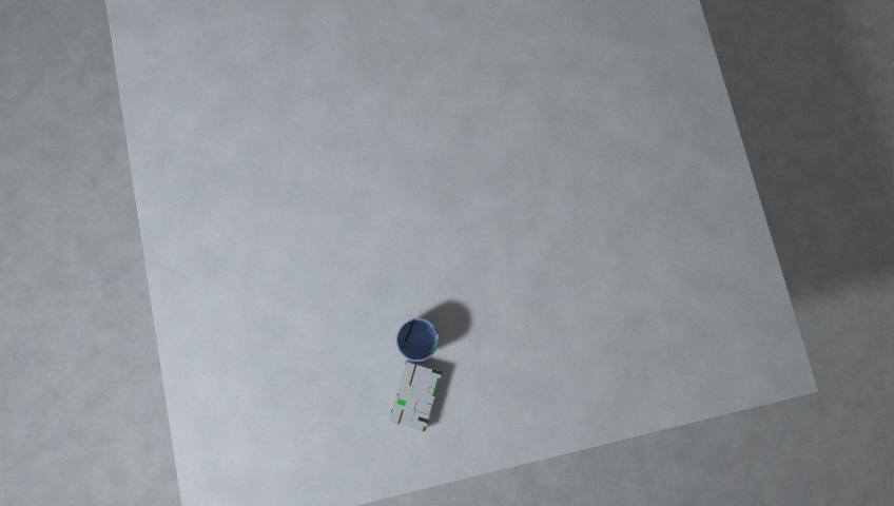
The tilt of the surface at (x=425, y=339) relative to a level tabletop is 0°.
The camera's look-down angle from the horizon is 82°.
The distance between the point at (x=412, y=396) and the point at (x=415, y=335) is 93mm.
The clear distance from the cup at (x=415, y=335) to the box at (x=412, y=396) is 8mm.
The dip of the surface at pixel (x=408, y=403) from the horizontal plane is 0°.
